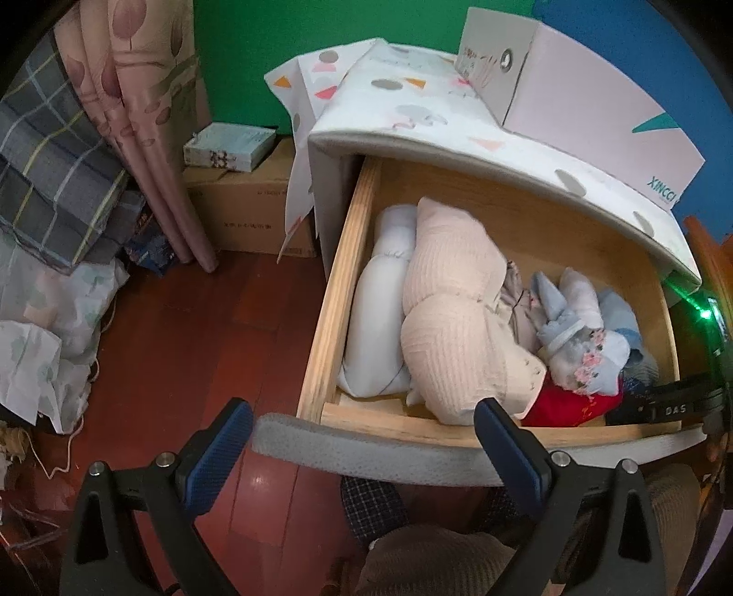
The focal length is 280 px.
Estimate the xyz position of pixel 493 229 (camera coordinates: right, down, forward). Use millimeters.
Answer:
(164, -108, 315)

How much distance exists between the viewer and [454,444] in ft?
0.49

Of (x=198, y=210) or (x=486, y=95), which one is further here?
(x=198, y=210)

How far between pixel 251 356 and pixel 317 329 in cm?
44.5

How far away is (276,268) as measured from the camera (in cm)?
65.3

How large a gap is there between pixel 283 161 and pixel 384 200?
0.32m

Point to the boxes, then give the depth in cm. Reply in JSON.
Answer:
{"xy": [247, 206], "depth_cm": 51.8}

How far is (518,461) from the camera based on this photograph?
0.07 meters

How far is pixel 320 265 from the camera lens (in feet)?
2.17

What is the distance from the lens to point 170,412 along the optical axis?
0.50m

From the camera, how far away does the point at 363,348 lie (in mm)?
213

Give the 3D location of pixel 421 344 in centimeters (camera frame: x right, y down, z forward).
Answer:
(3.3, 1.6, 15.6)

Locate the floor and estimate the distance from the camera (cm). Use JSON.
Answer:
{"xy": [192, 330], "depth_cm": 58.0}

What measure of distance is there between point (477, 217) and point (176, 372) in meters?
0.66

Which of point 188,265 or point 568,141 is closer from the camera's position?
point 568,141

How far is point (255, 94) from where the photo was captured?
439mm

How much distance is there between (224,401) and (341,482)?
0.29 meters

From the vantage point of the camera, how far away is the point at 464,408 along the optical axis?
139 mm

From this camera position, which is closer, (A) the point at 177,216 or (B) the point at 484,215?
(B) the point at 484,215
